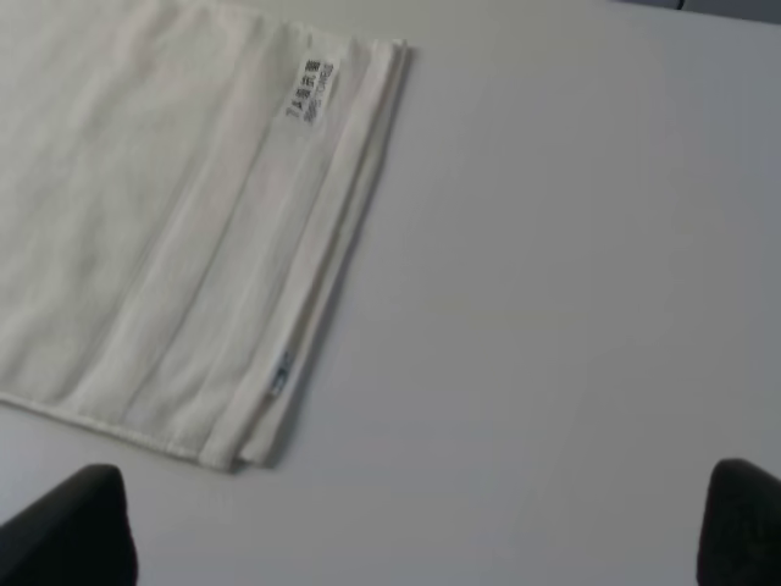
Would the label at pixel <308, 100> make it through a 0.01 m-wide passage? Return a boolean. False
